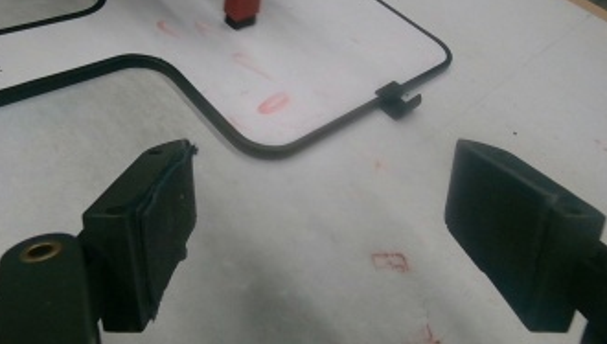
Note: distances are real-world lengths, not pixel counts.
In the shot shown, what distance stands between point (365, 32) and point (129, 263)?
21.0cm

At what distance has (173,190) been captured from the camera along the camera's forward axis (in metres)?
0.08

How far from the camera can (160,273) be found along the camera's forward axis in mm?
75

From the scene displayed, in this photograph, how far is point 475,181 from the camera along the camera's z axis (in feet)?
0.30

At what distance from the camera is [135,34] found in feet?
0.61

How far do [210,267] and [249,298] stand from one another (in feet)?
0.05

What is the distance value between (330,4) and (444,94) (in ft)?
0.30

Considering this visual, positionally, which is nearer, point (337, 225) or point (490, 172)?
point (490, 172)

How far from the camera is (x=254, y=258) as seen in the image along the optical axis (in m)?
0.14

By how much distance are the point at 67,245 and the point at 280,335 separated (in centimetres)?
7.7

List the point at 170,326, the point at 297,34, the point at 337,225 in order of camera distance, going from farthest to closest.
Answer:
1. the point at 297,34
2. the point at 337,225
3. the point at 170,326

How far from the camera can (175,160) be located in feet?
0.28

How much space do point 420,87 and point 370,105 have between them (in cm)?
4.4

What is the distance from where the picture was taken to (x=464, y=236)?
0.10 metres

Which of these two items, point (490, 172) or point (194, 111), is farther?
point (194, 111)

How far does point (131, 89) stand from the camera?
0.557 feet

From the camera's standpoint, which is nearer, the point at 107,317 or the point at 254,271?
the point at 107,317

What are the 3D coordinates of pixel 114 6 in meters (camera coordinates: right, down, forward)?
(-0.097, -0.085, 0.197)

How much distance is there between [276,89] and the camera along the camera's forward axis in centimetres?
18.7

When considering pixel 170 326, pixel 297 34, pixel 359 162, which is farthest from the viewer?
pixel 297 34

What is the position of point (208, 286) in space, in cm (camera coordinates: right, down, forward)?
(-3.0, 3.6, 12.7)

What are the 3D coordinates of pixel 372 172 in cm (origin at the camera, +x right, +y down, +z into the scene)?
(3.0, 0.0, 17.5)

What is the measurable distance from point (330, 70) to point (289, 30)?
37 millimetres
